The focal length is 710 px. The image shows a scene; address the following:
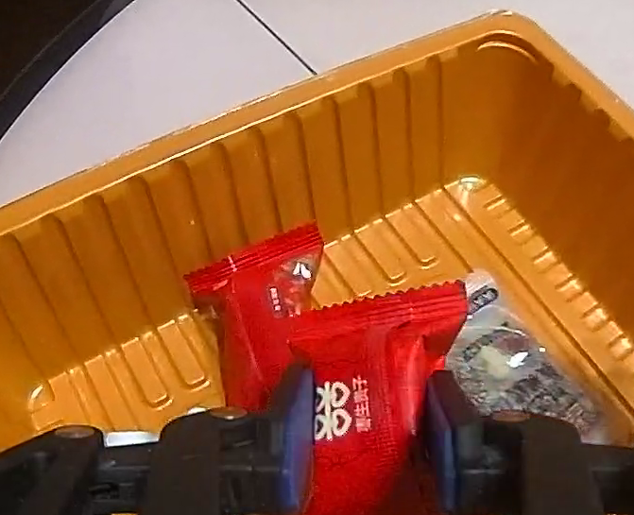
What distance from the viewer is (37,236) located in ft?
0.712

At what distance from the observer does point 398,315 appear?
0.163 meters

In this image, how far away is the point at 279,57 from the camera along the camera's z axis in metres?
0.358

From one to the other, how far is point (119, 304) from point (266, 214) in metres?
0.064

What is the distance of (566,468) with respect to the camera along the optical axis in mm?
87

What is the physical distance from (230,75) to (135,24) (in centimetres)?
7.3

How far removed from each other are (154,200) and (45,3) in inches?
60.87

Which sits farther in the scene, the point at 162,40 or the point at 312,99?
the point at 162,40

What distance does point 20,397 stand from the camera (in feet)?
0.794

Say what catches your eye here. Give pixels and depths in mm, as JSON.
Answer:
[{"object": "orange tray", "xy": [107, 237], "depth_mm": 232}, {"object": "red snack packet", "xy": [368, 370], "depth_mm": 154}]

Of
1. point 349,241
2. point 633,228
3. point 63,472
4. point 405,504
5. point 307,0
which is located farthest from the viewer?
point 307,0

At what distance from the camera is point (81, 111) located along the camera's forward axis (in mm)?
334

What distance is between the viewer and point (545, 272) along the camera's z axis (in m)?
0.282

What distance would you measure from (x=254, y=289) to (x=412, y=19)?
0.214 meters

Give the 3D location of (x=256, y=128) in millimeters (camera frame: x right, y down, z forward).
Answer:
(-21, -44, 239)

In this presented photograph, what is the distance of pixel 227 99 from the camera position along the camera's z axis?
0.339 meters

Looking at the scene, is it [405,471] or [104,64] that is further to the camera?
[104,64]

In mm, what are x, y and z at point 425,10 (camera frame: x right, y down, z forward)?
(61, -141, 384)
